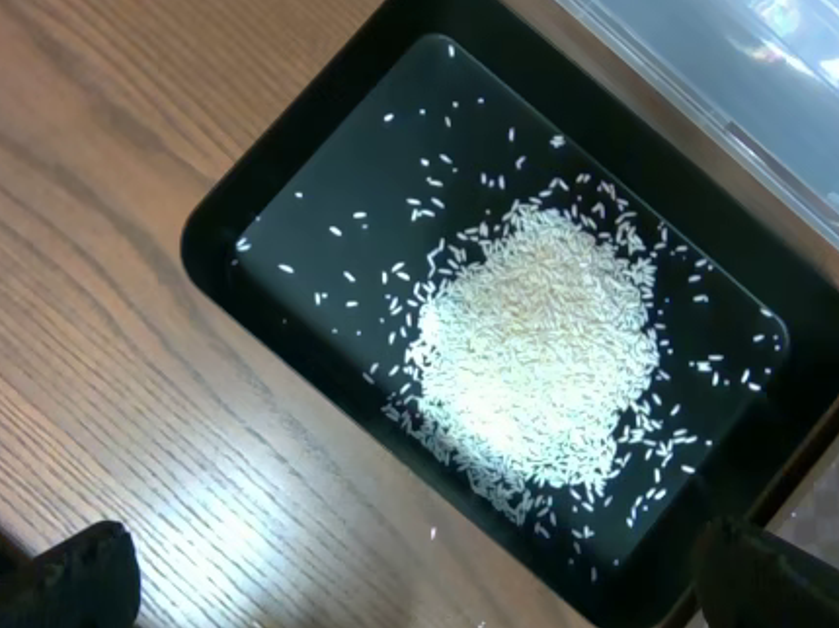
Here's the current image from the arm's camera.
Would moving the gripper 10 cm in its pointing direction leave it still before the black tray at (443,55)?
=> Yes
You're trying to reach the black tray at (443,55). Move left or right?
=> right
